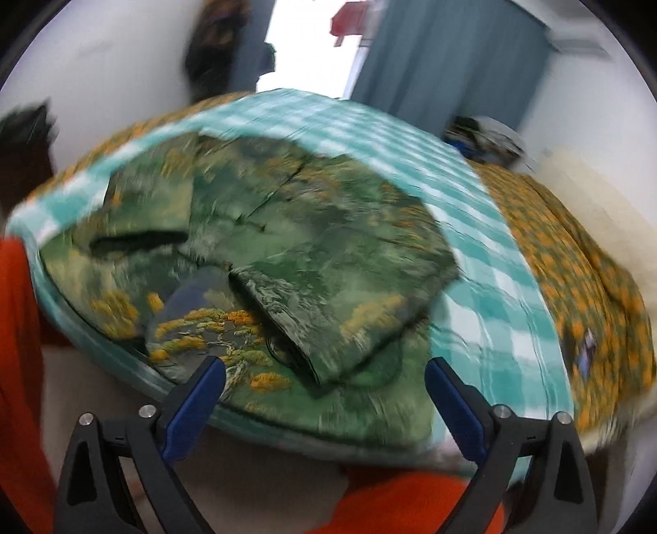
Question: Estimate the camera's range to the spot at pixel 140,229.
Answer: 9.4 inches

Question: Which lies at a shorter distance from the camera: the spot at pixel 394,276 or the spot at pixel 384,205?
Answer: the spot at pixel 394,276

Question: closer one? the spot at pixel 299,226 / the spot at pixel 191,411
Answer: the spot at pixel 191,411

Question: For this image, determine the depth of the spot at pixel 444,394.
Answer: 3.5 inches

